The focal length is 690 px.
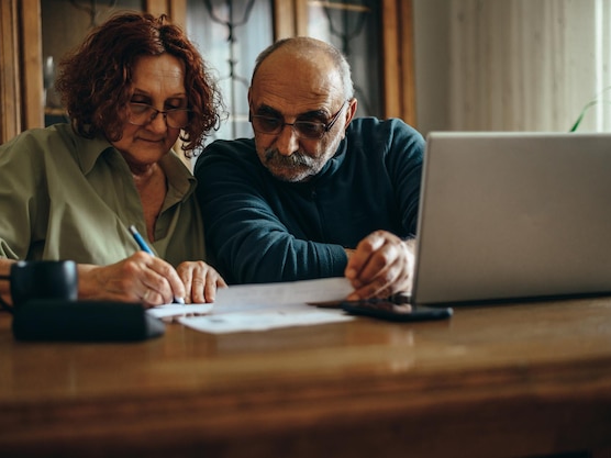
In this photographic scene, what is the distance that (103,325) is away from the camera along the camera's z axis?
760mm

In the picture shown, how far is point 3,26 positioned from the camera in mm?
2472

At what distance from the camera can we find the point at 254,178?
1757 millimetres

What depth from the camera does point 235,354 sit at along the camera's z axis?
683 millimetres

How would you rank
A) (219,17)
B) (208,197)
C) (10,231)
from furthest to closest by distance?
(219,17) → (208,197) → (10,231)

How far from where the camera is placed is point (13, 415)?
0.50 meters

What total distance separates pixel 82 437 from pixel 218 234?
1115 mm

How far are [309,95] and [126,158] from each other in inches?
18.8

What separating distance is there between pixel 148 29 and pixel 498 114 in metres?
2.09

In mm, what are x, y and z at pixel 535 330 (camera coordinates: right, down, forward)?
(274, 120, 827)

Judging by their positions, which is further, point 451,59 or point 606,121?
point 451,59

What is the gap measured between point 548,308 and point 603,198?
21 cm

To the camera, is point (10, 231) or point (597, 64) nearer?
point (10, 231)

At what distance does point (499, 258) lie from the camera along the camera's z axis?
1.07 meters

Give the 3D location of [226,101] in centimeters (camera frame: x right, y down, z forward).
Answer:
(-35, -56, 304)

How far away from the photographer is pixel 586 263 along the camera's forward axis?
1.14 m

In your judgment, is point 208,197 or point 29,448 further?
point 208,197

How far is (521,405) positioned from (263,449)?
0.24 m

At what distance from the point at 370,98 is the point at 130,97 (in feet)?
6.31

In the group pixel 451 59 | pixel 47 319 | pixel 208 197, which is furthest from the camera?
pixel 451 59

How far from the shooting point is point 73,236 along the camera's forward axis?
1.48 m

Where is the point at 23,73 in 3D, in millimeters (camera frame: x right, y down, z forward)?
(-1046, -579, 2541)

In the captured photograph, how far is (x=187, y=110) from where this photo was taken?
5.68 feet
